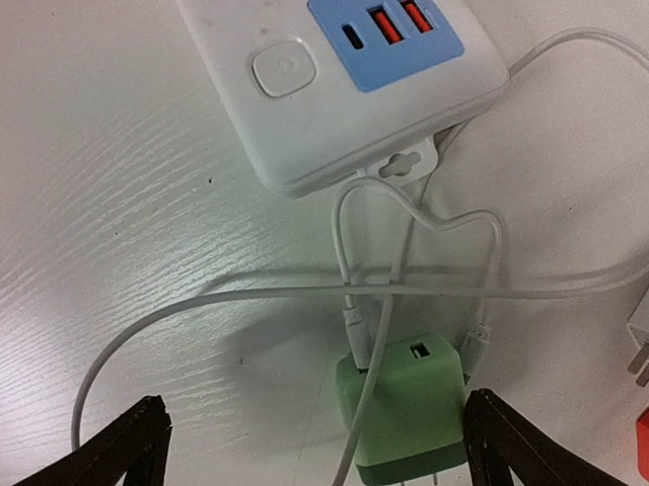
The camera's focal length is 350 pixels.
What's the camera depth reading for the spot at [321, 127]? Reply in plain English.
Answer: 8.7 cm from the camera.
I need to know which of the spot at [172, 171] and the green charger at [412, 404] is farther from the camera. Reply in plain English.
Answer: The spot at [172, 171], I'd say.
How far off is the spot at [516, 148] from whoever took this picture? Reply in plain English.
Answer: 11.3 cm, roughly.
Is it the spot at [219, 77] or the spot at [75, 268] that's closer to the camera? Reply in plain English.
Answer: I'd say the spot at [219, 77].
